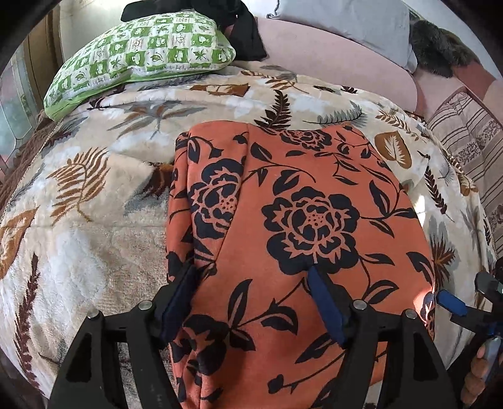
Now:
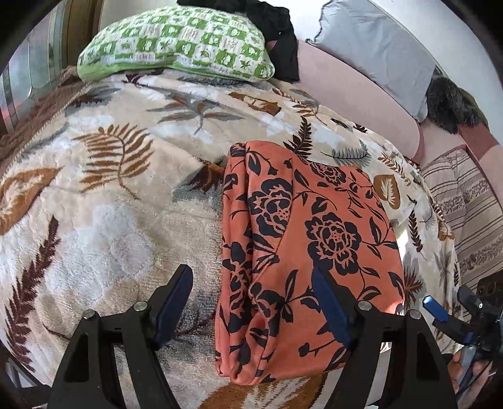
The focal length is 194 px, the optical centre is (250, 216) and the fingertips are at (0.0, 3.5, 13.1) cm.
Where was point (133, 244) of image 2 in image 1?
[87, 268]
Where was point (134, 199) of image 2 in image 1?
[86, 222]
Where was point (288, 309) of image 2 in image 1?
[242, 335]
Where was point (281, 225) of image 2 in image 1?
[223, 220]
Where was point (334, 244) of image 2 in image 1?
[314, 232]
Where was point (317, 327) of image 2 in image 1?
[295, 353]
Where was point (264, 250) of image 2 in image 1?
[202, 259]
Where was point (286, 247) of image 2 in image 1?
[230, 250]
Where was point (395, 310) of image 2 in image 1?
[422, 301]
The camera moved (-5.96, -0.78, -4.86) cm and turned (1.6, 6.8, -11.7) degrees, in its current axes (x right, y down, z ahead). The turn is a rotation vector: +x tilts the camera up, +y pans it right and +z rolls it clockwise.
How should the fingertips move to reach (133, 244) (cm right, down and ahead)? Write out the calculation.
Same point in image 1: (87, 268)
Lens distortion: too large to triangulate
Estimated depth ~ 15.3 cm
Right of the camera ~ -10.8 cm
Down from the camera ~ 2.6 cm
Offset = (right, down, depth) - fingertips = (-10.8, 2.6, 15.3) - (0.0, 3.5, 13.1) = (-10.8, -0.9, 2.2) cm
Would the fingertips close on that exact spot? no
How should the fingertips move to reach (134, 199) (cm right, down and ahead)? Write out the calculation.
Same point in image 1: (86, 222)
Lens distortion: too large to triangulate
Estimated depth ~ 17.1 cm
Right of the camera ~ -11.9 cm
Down from the camera ~ -1.7 cm
Offset = (right, down, depth) - fingertips = (-11.9, -1.7, 17.1) - (0.0, 3.5, 13.1) = (-11.9, -5.2, 4.0) cm
Would the fingertips close on that exact spot? no
